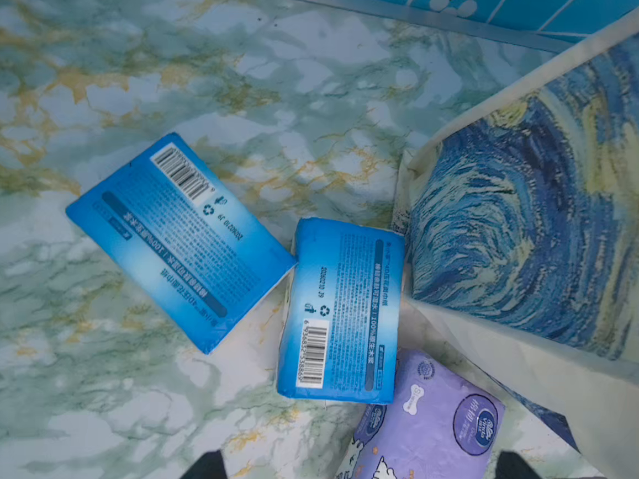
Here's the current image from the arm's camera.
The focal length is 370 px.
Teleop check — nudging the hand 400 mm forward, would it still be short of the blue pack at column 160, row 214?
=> Nope.
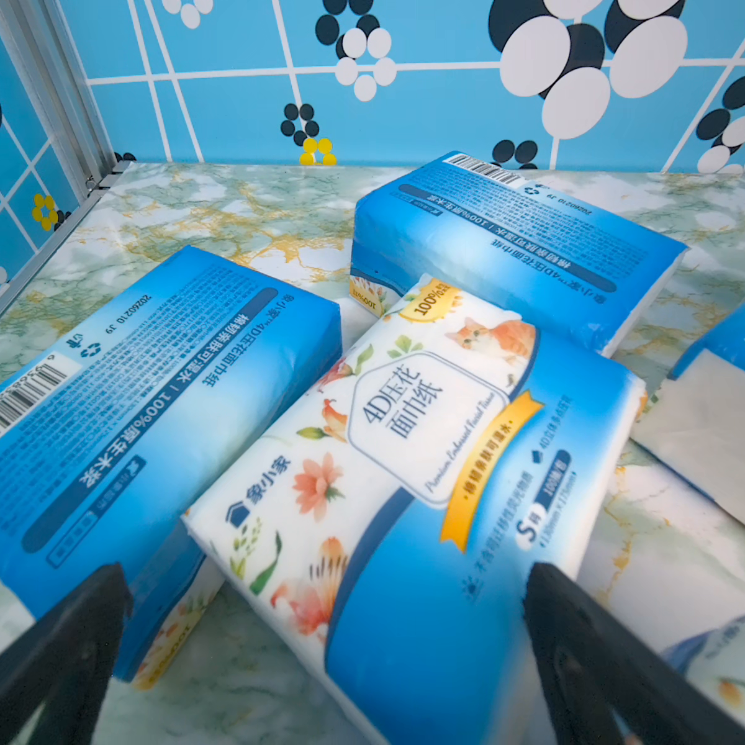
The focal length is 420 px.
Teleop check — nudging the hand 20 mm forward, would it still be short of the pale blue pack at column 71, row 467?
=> Yep.
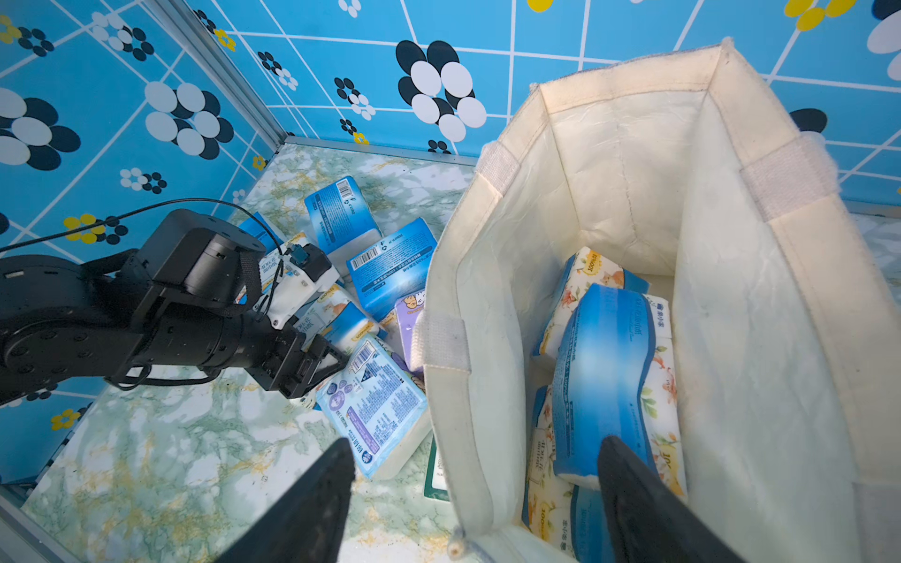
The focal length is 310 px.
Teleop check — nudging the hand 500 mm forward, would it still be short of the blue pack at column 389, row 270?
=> Nope.
